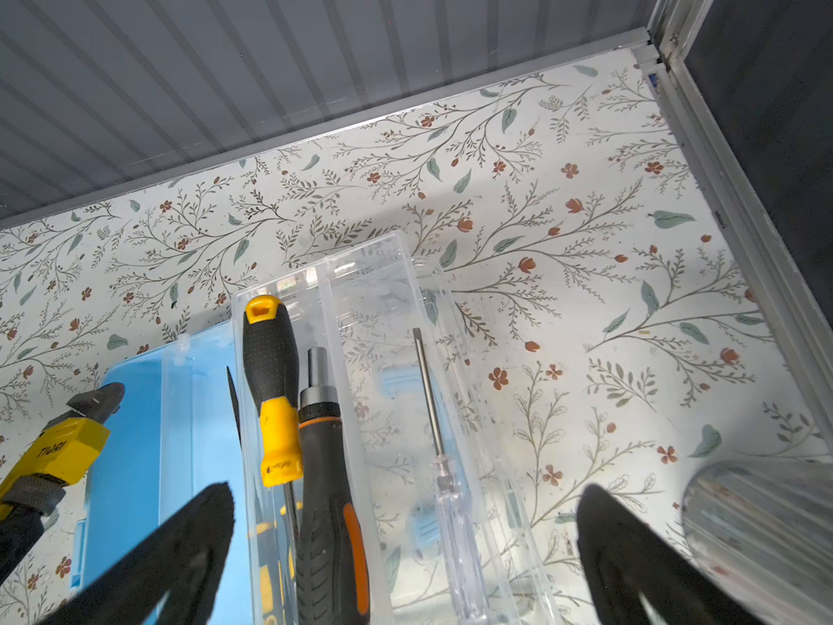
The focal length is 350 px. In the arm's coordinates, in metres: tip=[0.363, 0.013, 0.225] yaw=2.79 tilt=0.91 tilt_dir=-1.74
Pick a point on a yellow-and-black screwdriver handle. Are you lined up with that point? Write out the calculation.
Yellow-and-black screwdriver handle: at (268, 335)
Spot straight below the gripper: (443, 489)
Gap right in the image ~ -0.100 m
Gap up in the image ~ 0.079 m
Image right, in the arm's axes = (cos(yaw), sin(yaw)) = (cos(2.79), sin(2.79)) = (-0.939, 0.344)
Image up, in the arm's axes = (-sin(yaw), cos(yaw)) = (-0.344, -0.939)
Move = gap right * image right + gap up * image up = -0.100 * (-0.939, 0.344) + 0.079 * (-0.344, -0.939) = (0.067, -0.109) m
Target = tip + move = (0.363, 0.013) + (0.067, -0.109) = (0.430, -0.096) m
Length of the move = sqrt(0.067**2 + (-0.109)**2) = 0.128 m
Lined up (within 0.02 m)? 0.128 >= 0.02, so no
